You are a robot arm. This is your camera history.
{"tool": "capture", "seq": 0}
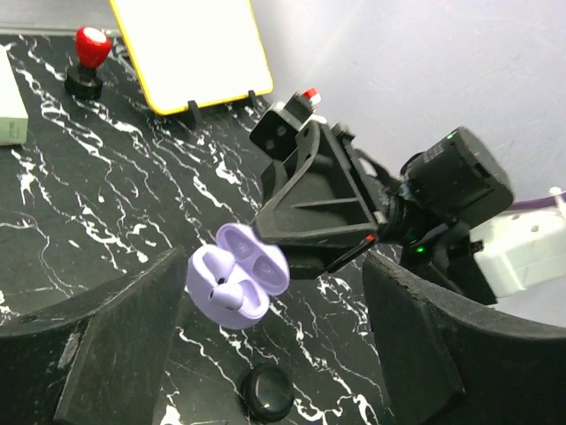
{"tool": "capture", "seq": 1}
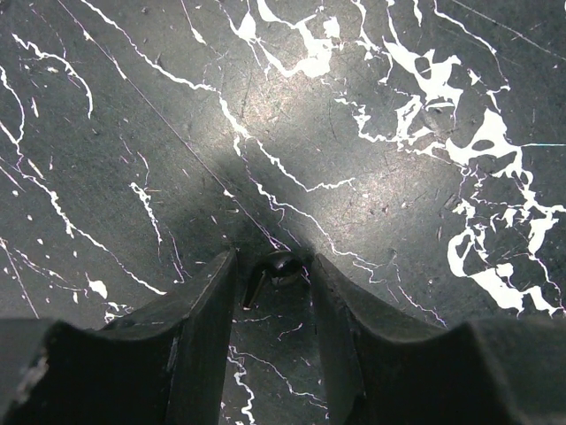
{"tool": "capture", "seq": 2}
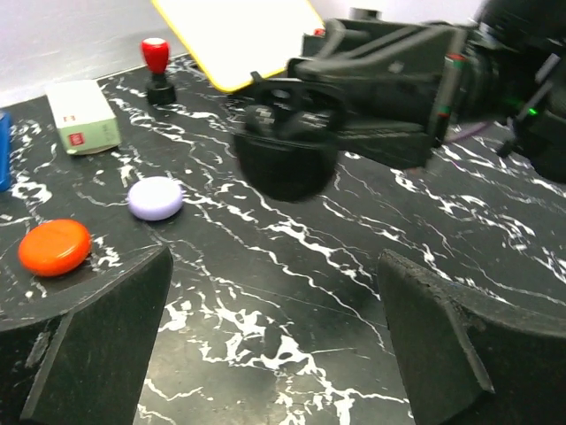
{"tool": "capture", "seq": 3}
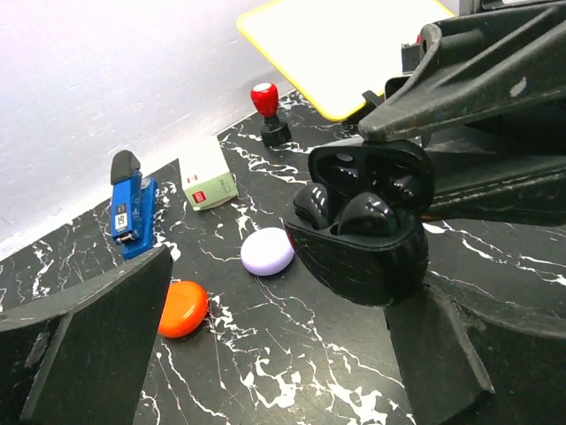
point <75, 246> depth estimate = 42.3 centimetres
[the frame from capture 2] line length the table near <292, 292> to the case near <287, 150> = 16.6 centimetres
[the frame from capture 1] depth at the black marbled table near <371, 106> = 14.4 centimetres
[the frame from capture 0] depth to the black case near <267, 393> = 30.2 centimetres
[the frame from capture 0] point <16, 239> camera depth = 28.6 centimetres
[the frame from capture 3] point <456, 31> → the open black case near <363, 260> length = 13.0 centimetres
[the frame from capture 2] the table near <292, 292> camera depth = 27.6 centimetres
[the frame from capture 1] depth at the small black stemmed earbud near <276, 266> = 15.1 centimetres
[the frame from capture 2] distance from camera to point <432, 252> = 32.1 centimetres
